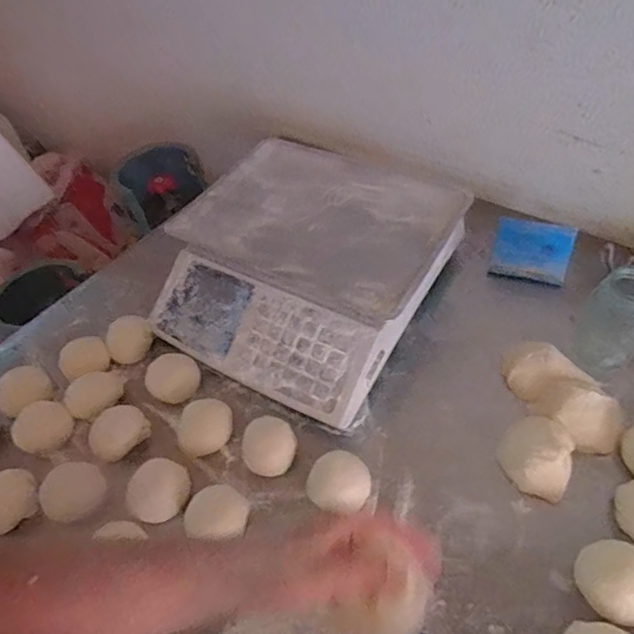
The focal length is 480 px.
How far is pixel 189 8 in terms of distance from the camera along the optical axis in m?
1.263

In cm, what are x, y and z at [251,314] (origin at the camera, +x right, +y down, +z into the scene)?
(-8.1, -0.4, 60.4)

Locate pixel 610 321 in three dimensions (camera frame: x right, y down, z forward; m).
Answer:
(0.304, 0.004, 0.502)

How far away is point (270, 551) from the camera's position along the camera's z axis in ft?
1.015

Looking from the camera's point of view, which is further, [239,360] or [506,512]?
[239,360]

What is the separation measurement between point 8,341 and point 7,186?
0.696m

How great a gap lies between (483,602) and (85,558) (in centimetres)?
34.1

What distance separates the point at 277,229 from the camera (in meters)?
0.636

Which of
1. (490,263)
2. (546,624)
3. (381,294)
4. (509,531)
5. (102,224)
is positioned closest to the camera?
(546,624)

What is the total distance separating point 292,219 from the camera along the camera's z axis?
648 millimetres

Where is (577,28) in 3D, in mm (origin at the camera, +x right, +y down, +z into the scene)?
(301, -334, 561)

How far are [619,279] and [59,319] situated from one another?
718mm

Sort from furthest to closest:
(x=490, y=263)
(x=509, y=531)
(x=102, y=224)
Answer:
(x=102, y=224)
(x=490, y=263)
(x=509, y=531)

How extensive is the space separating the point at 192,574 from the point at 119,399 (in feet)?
1.150

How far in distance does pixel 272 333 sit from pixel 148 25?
1.152m

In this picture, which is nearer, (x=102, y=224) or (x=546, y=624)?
(x=546, y=624)

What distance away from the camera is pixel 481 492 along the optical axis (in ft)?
1.646

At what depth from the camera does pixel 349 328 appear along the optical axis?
551mm

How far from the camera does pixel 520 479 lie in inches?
19.04

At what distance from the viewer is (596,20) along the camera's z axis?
547mm

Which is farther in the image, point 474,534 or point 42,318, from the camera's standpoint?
point 42,318

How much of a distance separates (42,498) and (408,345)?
0.452 metres

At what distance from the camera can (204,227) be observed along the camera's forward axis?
66.3 cm
